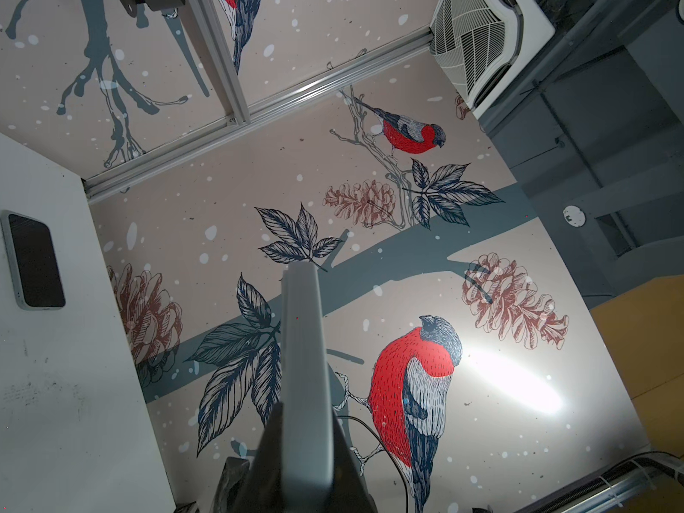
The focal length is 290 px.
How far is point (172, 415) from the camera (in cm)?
65.0
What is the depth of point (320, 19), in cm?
60.4
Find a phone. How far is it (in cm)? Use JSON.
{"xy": [29, 246], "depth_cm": 46.2}
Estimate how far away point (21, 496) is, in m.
0.33
